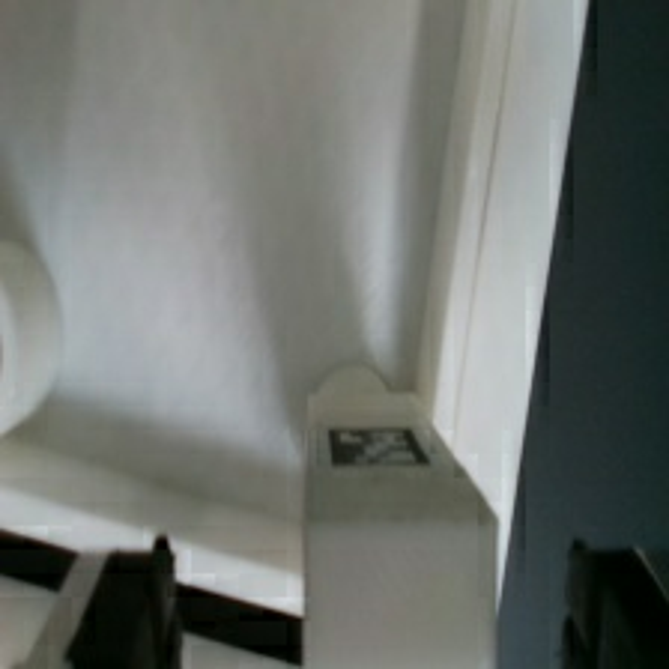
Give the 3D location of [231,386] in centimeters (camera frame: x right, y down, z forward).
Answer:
(-3.6, 1.1, 15.8)

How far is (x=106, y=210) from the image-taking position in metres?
0.152

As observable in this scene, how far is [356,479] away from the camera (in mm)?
91

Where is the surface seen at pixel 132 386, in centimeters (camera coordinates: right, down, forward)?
(-6.8, 1.1, 15.6)

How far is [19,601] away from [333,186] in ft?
0.422

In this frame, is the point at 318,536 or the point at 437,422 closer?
the point at 318,536

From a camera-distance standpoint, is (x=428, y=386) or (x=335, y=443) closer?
(x=335, y=443)

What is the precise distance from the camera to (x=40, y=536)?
0.496ft

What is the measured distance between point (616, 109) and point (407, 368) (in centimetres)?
8.9

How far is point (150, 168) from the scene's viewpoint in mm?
153

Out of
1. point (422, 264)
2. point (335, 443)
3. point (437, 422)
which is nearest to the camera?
point (335, 443)

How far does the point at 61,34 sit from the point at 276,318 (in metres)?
0.083

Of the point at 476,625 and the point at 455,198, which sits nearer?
the point at 476,625

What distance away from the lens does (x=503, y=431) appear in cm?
14.1

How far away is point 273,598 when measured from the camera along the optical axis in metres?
0.157

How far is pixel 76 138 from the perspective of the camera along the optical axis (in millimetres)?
150

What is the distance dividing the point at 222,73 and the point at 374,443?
0.089m

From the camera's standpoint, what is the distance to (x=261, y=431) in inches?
6.28

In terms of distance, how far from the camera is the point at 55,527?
0.495ft

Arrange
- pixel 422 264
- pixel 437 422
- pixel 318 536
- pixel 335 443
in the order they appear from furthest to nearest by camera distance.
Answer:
pixel 422 264
pixel 437 422
pixel 335 443
pixel 318 536

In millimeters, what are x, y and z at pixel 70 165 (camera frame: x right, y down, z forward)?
(-86, -29, 151)

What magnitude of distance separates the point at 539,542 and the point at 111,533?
0.487 feet

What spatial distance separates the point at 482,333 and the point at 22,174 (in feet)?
0.478
